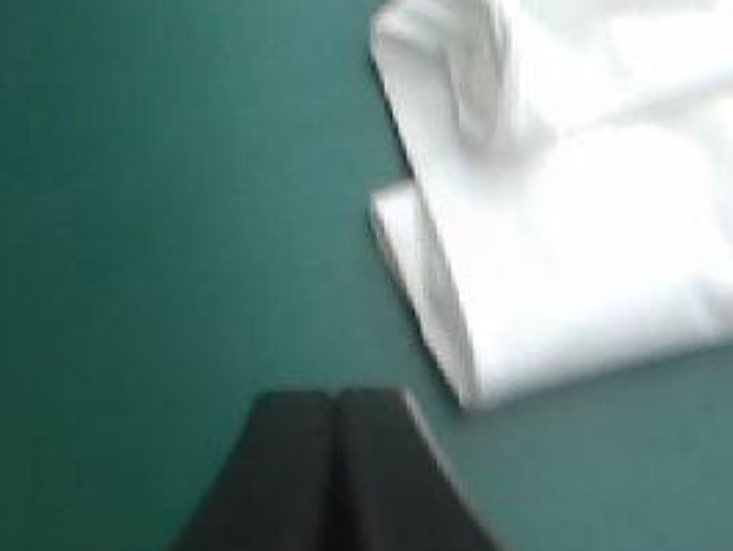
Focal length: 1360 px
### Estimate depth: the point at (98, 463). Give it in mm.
It's 375 millimetres away.

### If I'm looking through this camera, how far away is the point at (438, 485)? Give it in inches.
Approximately 3.9 inches.

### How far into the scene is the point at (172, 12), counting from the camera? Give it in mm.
It's 398 millimetres away.

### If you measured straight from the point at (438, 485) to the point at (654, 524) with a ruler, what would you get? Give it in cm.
It comes to 28.7 centimetres.

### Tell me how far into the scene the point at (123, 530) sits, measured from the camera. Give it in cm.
Somewhere near 37.2 centimetres.

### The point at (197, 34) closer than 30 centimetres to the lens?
Nope

